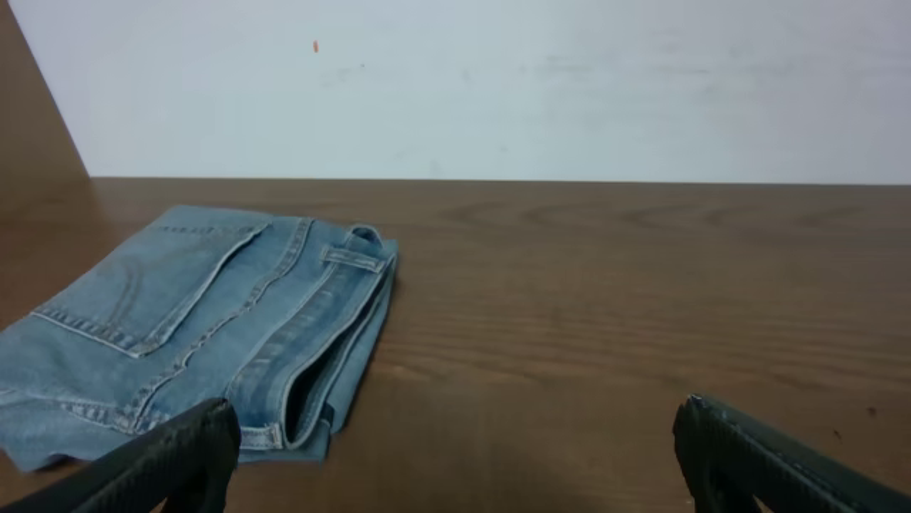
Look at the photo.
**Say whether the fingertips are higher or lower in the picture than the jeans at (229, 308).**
lower

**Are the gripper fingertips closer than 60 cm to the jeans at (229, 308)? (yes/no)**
yes

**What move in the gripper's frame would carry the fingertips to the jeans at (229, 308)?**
15.3 cm to the left; 9.4 cm down; 19.0 cm forward

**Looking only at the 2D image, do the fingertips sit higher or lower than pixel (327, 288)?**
lower

